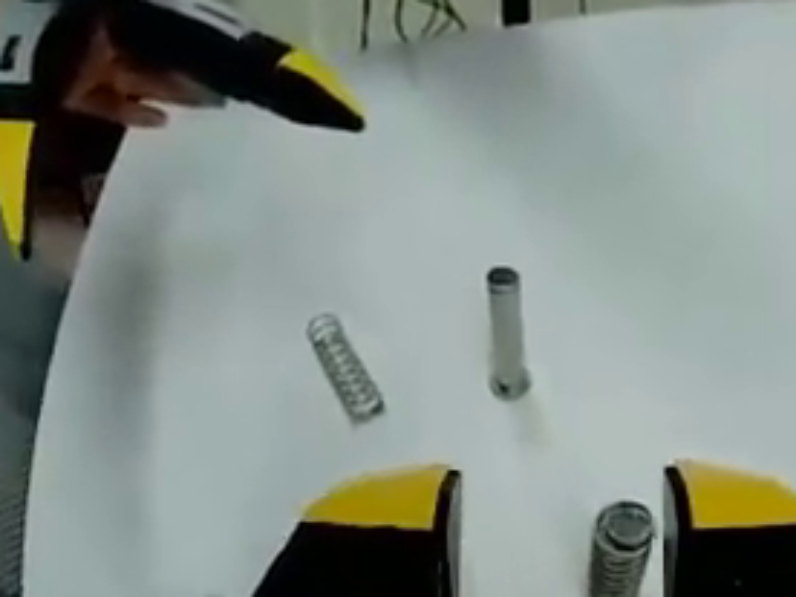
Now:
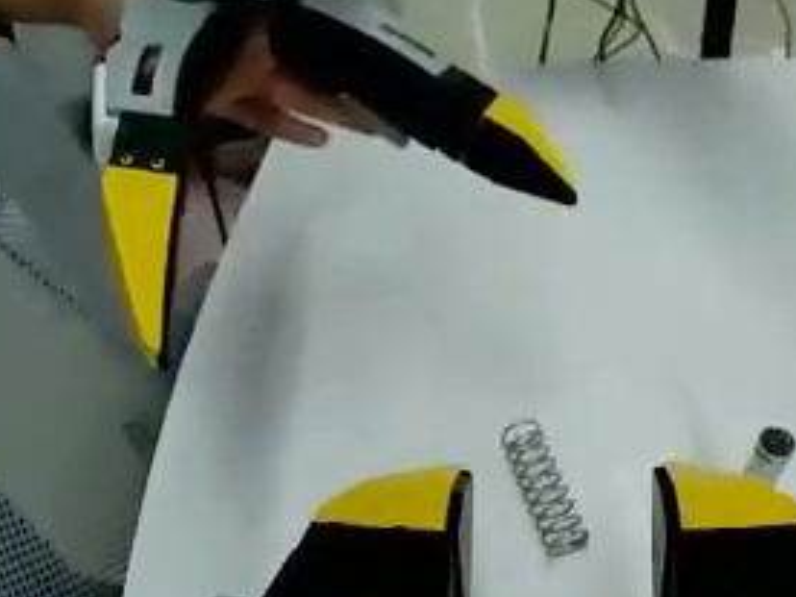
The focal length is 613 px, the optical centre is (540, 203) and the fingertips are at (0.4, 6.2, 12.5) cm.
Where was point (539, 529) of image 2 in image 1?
[345, 406]
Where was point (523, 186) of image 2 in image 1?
[316, 120]
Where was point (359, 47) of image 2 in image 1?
[179, 27]
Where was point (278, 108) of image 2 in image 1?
[121, 93]
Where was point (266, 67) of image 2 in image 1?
[108, 58]
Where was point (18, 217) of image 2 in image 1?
out of view
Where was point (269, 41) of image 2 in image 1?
[108, 34]
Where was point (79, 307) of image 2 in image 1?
out of view
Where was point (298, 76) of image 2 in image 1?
[134, 62]
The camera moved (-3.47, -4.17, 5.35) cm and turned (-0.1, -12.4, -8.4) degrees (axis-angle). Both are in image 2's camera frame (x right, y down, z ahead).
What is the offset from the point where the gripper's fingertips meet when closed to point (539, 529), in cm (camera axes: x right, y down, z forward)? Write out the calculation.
Same point in image 1: (345, 406)
Lens distortion: too large to triangulate
Depth ~ 18.7 cm
Right of the camera ~ -0.1 cm
Down from the camera ~ 11.1 cm
From the fingertips = (right, down, depth) - fingertips = (-0.1, 11.1, 18.7) - (0.4, 6.2, 12.5) = (-0.5, 4.9, 6.2) cm
Is that point where the fingertips would close? no
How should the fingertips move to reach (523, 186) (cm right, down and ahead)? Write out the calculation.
Same point in image 1: (316, 120)
Lens distortion: too large to triangulate
Depth ~ 21.9 cm
Right of the camera = (x - centre x) * depth / focal length = (523 - 540) * 21.9 / 613 = -0.6 cm
Down from the camera = (y - centre y) * depth / focal length = (186 - 203) * 21.9 / 613 = -0.6 cm
From the fingertips = (right, down, depth) - fingertips = (-0.6, -0.6, 21.9) - (0.4, 6.2, 12.5) = (-1.0, -6.8, 9.4) cm
Is that point where the fingertips would close? no
